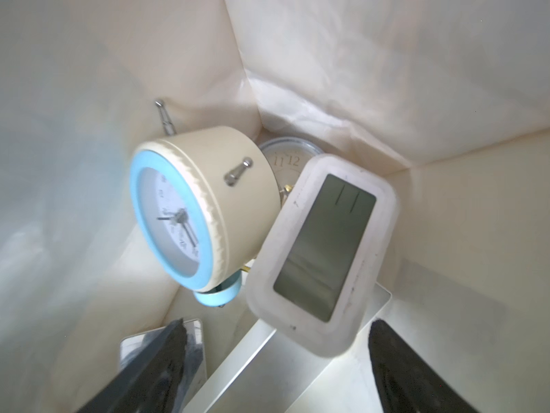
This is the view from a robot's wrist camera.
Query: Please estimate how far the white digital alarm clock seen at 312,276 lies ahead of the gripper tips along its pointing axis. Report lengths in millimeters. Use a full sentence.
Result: Depth-wise, along the approach, the white digital alarm clock seen at 312,276 lies in front of the fingers by 21 mm.
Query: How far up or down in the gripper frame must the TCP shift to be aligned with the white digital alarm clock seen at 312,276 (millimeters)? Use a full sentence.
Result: In the end effector frame, the vertical misalignment between the approach axis and the white digital alarm clock seen at 312,276 is 10 mm up.
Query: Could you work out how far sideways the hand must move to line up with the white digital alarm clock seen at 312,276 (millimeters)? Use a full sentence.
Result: The sideways correction needed to align the end effector with the white digital alarm clock seen at 312,276 is 16 mm to the right.
